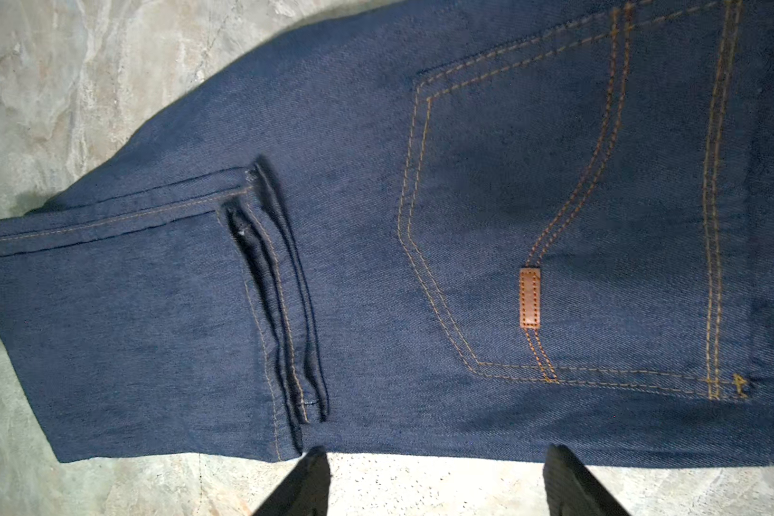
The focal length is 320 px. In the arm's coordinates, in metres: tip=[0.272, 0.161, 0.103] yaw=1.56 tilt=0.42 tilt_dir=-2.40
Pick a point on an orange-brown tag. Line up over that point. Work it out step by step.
Orange-brown tag: pixel (529, 274)
Spot straight below the gripper: (477, 352)
Error right in the image ≈ 0.026 m
Error up in the image ≈ 0.043 m
Image right, in the arm's axes = (cos(yaw), sin(yaw)) = (cos(1.56), sin(1.56)) = (0.011, 1.000)
Image up, in the arm's axes = (-sin(yaw), cos(yaw)) = (-1.000, 0.011)
Move = error right × image right + error up × image up = 0.026 × (0.011, 1.000) + 0.043 × (-1.000, 0.011) = (-0.043, 0.026) m
Target = tip + move = (0.272, 0.161) + (-0.043, 0.026) = (0.229, 0.187) m
Distance to move = √((-0.043)² + 0.026²) = 0.050 m
Lined up to begin with (within 0.02 m)? 0.050 ≥ 0.02, so no
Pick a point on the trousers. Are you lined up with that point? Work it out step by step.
Trousers: pixel (482, 228)
Spot straight below the gripper: (477, 352)
Error right in the image ≈ 0.001 m
Error up in the image ≈ 0.064 m
Image right, in the arm's axes = (cos(yaw), sin(yaw)) = (cos(1.56), sin(1.56)) = (0.011, 1.000)
Image up, in the arm's axes = (-sin(yaw), cos(yaw)) = (-1.000, 0.011)
Move = error right × image right + error up × image up = 0.001 × (0.011, 1.000) + 0.064 × (-1.000, 0.011) = (-0.064, 0.002) m
Target = tip + move = (0.272, 0.161) + (-0.064, 0.002) = (0.208, 0.163) m
Distance to move = √((-0.064)² + 0.002²) = 0.064 m
Lined up (within 0.02 m)? 0.064 ≥ 0.02, so no
